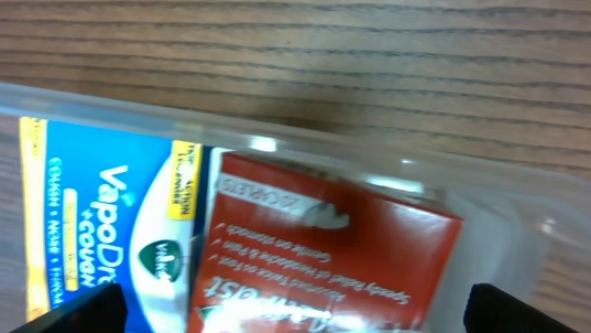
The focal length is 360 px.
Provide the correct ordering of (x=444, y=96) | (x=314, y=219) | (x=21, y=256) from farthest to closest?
(x=21, y=256) → (x=444, y=96) → (x=314, y=219)

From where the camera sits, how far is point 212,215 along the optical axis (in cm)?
12.9

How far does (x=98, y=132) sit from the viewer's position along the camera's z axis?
0.470ft

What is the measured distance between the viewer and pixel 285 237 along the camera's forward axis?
12.7cm

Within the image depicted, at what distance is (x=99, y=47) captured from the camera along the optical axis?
0.175 meters

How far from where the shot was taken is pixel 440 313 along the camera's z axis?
0.179 m

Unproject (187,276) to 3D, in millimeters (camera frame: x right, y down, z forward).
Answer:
(-45, 46, 149)

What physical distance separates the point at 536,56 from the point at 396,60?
5.9 cm

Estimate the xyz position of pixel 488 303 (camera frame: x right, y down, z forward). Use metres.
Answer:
(0.046, 0.033, 0.084)

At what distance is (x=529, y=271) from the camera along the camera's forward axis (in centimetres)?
17.1

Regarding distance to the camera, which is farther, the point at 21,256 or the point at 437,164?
the point at 21,256

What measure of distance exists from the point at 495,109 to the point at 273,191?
10.9 centimetres

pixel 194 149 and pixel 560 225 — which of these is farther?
pixel 560 225

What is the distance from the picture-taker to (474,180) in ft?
0.547

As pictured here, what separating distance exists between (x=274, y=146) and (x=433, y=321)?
120 millimetres

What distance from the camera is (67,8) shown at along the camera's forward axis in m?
0.173

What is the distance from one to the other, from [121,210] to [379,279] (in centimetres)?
10.6

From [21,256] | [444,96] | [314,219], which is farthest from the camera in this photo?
[21,256]

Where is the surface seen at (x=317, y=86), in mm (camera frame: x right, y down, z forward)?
(10, -37, 167)

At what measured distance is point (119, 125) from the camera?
17.9 cm

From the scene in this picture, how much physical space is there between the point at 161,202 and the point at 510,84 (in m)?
0.158

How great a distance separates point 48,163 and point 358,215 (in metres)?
0.130

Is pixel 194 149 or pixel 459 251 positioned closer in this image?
pixel 194 149
